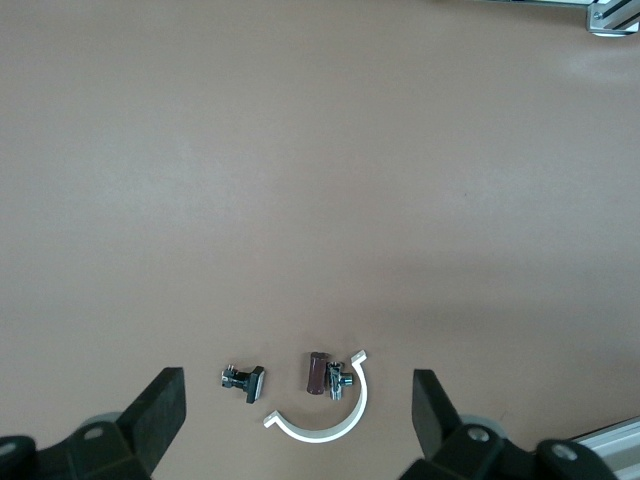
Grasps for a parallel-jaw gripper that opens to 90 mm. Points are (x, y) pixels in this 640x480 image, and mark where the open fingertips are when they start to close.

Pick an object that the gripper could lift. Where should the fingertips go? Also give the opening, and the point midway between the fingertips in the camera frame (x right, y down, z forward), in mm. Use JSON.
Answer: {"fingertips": [[247, 357], [251, 409]], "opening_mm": 88, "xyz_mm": [-120, 227, 629]}

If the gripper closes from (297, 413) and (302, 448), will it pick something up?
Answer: No

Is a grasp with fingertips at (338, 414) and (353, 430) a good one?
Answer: Yes

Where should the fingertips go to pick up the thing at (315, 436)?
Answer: [[339, 408], [351, 435]]

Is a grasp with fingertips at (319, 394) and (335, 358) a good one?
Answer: Yes

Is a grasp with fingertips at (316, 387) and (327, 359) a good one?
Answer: No

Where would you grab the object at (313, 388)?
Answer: [[304, 366], [350, 389]]

